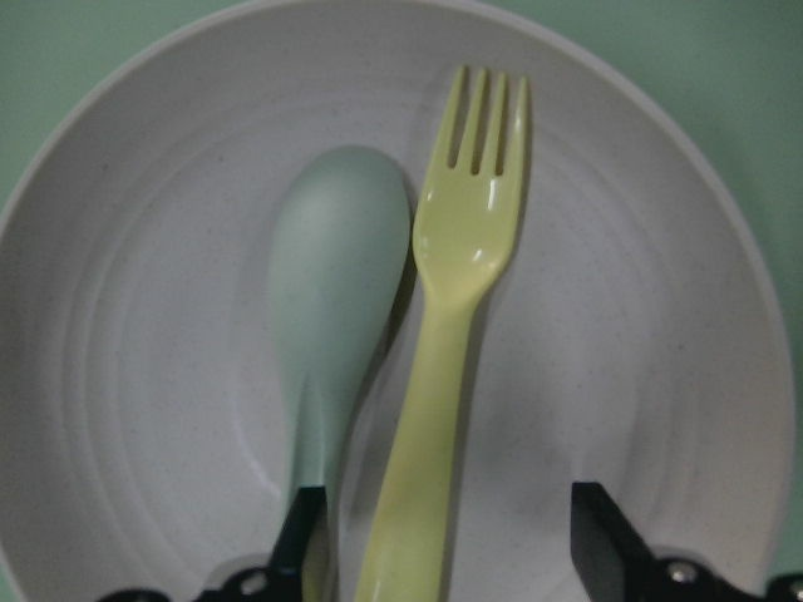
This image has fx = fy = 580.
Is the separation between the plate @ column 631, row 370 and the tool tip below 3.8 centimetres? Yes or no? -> No
